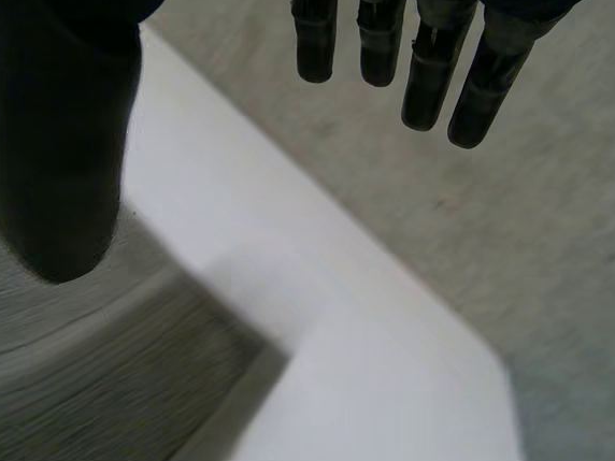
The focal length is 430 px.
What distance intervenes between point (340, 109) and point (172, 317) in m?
0.443

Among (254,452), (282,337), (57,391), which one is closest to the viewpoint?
(57,391)

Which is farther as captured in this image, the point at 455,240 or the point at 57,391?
the point at 455,240

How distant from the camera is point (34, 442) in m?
0.180

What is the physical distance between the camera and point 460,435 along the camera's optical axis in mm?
411

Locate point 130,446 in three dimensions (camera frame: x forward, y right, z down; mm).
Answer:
(205, -87, 107)

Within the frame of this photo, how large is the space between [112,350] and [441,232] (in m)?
0.505

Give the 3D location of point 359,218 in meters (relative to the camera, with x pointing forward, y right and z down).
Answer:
(0.663, 0.081, -0.018)

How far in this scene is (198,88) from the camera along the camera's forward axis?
63.1 centimetres

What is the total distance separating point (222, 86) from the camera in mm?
677

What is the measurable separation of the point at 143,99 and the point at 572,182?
55.2 centimetres

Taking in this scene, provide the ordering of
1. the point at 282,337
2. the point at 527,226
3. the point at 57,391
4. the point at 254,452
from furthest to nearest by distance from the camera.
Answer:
the point at 527,226 > the point at 282,337 > the point at 254,452 > the point at 57,391

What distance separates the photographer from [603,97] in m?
0.525

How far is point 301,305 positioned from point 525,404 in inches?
18.83

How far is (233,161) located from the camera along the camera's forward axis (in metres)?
0.531

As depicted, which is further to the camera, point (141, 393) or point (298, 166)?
point (298, 166)

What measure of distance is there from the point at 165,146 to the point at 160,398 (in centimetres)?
29.0

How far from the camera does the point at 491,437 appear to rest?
450mm

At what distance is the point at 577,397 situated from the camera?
2.067 feet

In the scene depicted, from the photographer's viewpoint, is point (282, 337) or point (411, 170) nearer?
point (282, 337)

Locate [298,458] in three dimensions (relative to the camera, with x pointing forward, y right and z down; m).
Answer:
(0.264, -0.006, 0.143)

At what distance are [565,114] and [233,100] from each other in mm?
468

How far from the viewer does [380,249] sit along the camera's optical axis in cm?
64.4
